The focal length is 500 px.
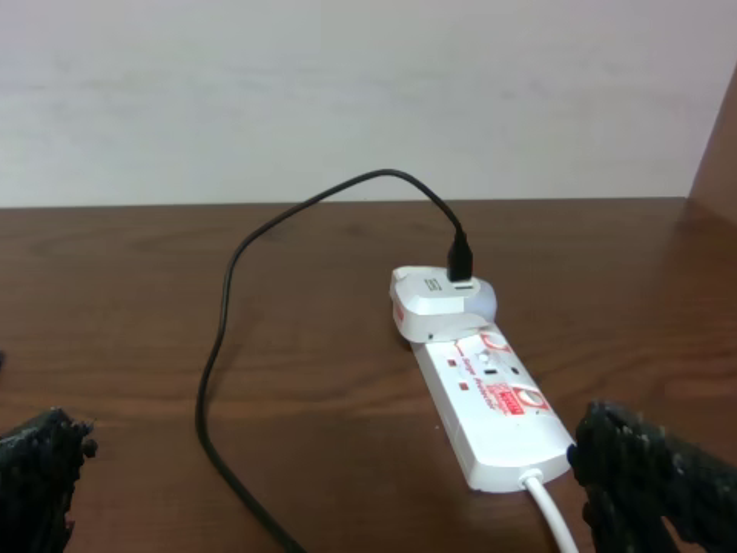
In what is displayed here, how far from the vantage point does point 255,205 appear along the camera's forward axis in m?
0.590

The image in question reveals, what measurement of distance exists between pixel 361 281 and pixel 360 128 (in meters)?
0.207

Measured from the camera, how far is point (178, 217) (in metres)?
0.549

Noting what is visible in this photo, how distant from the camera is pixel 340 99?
55.4 centimetres

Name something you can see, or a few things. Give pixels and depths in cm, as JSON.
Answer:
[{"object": "socket", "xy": [490, 390], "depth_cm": 32.1}, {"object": "white adapter", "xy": [439, 300], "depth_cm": 35.0}]

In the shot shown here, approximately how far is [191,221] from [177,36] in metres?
0.192

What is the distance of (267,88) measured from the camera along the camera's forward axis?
20.95 inches

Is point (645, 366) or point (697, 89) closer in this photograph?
point (645, 366)

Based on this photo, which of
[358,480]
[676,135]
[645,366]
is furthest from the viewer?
[676,135]

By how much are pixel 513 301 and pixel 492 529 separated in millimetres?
227

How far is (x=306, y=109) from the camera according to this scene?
552mm

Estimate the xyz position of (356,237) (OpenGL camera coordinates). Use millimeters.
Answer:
(-14, 42, -541)

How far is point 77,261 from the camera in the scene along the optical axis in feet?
1.487

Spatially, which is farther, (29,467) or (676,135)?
(676,135)

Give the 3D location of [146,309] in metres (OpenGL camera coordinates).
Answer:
(-0.185, -0.028, -0.400)

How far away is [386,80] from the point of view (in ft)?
1.816

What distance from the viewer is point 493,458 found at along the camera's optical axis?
28.0 cm

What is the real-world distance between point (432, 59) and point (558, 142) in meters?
0.193
